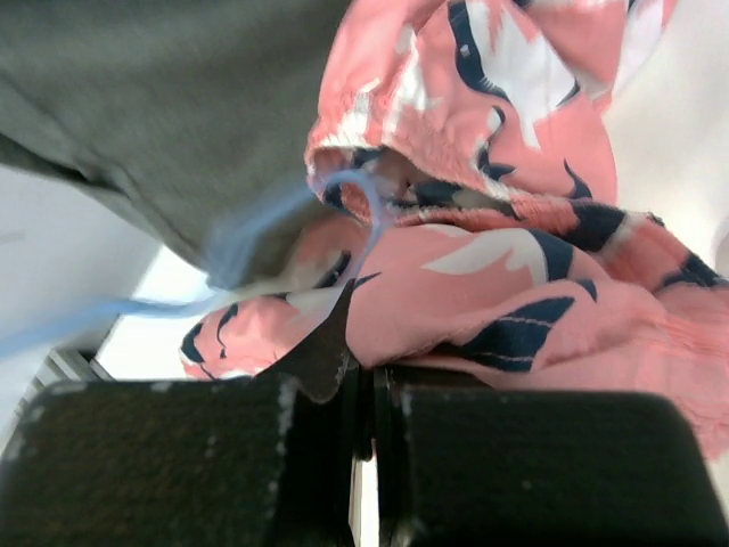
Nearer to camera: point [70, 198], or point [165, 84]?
point [165, 84]
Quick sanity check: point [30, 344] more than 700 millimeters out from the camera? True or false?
false
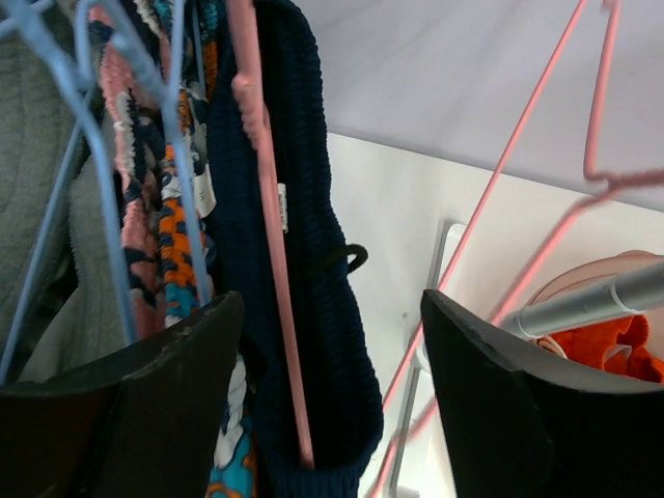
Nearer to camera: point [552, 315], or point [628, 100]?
point [552, 315]
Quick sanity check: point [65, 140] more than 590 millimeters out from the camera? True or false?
false
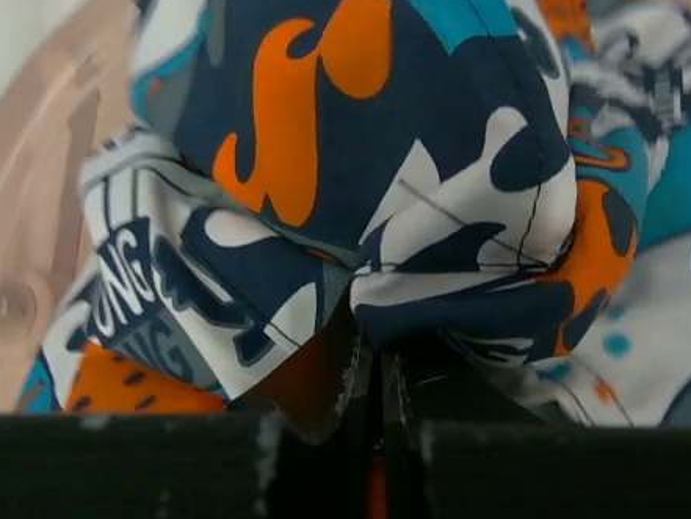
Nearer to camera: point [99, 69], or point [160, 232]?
point [160, 232]
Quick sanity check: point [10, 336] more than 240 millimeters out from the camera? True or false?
true
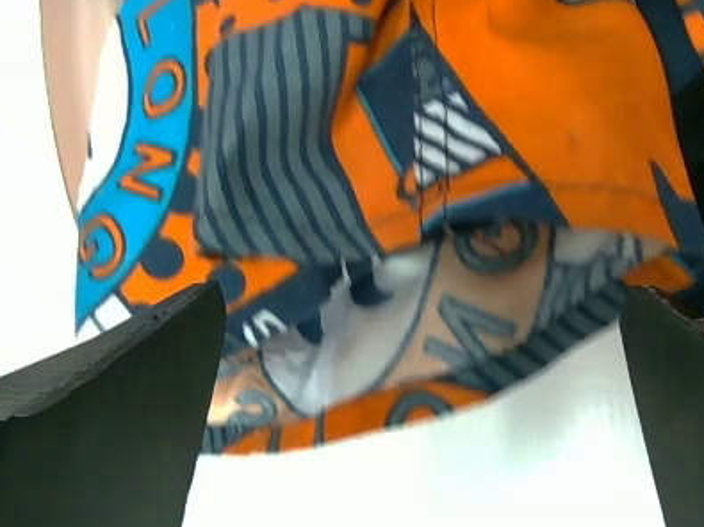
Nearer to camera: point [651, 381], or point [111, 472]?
point [111, 472]
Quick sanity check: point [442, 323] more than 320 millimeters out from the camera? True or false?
false
